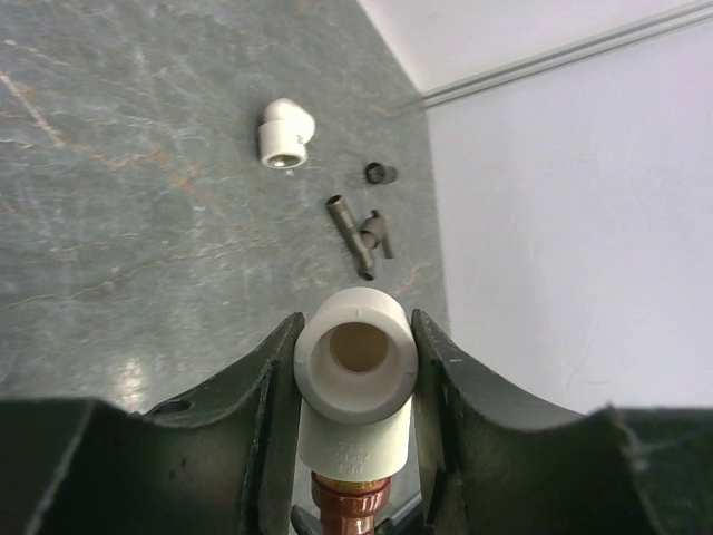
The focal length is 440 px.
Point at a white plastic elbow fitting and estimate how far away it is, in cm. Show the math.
Position in the image: (287, 127)
Endpoints: (276, 168), (295, 102)
Span in the image = √((295 − 276)² + (168 − 102)²) = 69 px
True span ≈ 5.8 cm
Depth = focal length × true span / span in the image = 440 × 5.8 / 69 = 37.0 cm
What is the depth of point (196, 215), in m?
0.300
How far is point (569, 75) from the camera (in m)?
0.838
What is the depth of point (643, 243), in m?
0.740
